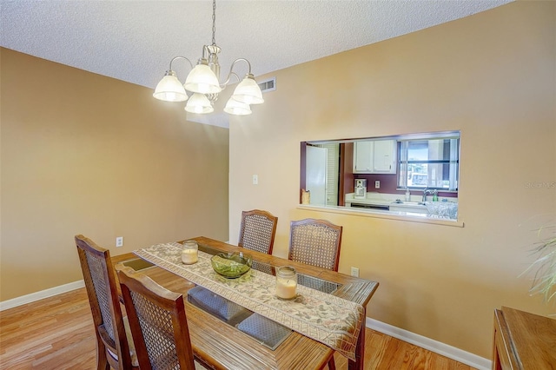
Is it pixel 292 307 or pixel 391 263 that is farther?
pixel 391 263

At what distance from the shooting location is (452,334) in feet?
6.06

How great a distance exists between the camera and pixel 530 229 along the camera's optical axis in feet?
5.26

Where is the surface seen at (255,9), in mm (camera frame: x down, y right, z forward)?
(-1228, -155, 1757)

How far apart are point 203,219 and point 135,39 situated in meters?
2.64

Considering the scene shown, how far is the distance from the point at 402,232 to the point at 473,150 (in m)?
0.77

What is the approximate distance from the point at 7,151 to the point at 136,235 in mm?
1521

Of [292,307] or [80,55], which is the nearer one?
[292,307]

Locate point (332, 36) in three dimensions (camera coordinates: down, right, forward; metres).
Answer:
(-1.23, 0.45, 2.09)

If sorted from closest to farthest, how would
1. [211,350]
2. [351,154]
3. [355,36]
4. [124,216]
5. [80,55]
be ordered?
[211,350]
[355,36]
[80,55]
[124,216]
[351,154]

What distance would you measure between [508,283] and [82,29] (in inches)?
144

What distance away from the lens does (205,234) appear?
13.6 feet

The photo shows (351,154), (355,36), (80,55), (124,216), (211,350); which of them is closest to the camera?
(211,350)

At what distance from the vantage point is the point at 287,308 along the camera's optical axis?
1.12m

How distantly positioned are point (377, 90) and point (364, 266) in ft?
5.01

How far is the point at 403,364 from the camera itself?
1773mm

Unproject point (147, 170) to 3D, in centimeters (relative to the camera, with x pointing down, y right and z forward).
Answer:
(-19, -175, 338)

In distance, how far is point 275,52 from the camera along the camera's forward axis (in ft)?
7.75

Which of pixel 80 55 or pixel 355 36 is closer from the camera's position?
pixel 355 36

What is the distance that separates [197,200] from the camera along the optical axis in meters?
3.97

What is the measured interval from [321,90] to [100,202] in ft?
9.22

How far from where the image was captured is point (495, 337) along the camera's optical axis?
1.04m

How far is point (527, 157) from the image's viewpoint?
160cm
